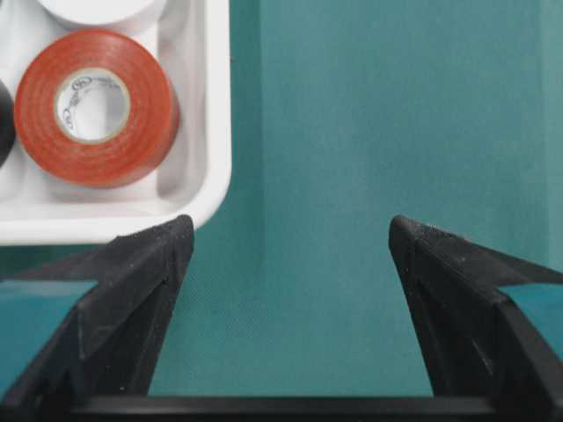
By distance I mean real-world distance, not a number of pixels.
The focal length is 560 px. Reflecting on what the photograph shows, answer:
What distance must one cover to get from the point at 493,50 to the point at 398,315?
13.9 cm

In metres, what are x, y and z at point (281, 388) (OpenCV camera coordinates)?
(0.004, 0.084, 0.262)

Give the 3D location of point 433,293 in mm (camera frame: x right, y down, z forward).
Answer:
(37, 20, 129)

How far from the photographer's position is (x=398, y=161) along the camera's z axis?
0.895 ft

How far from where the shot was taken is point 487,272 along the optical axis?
11.1 cm

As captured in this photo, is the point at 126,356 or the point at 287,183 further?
the point at 287,183

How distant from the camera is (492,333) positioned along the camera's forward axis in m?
0.100

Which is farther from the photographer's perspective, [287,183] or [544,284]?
[287,183]

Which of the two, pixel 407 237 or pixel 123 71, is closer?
pixel 407 237

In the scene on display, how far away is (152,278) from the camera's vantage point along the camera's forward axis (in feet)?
0.421

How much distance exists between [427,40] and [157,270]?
0.207 m

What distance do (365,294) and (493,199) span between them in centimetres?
7.7

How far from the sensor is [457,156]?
272 millimetres

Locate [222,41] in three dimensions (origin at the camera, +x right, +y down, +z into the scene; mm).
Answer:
(-22, -72, 243)

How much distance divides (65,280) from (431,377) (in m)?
0.086

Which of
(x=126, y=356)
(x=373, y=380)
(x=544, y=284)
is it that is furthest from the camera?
(x=373, y=380)

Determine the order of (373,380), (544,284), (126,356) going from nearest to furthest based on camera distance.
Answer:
(544,284)
(126,356)
(373,380)

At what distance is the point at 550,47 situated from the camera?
0.906 ft

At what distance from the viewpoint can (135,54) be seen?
0.263m

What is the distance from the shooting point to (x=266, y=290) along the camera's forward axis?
10.54 inches

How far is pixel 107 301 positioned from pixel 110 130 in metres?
0.187

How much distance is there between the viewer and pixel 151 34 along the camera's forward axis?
0.929ft

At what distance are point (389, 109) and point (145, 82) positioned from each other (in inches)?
4.65
